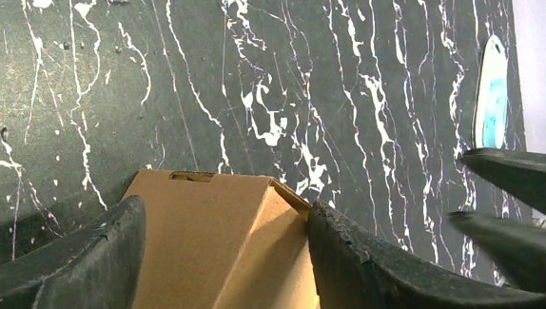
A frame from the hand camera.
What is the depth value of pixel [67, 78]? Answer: 6.8 inches
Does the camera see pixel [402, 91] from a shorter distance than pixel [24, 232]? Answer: No
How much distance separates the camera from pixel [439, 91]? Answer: 17.6 inches
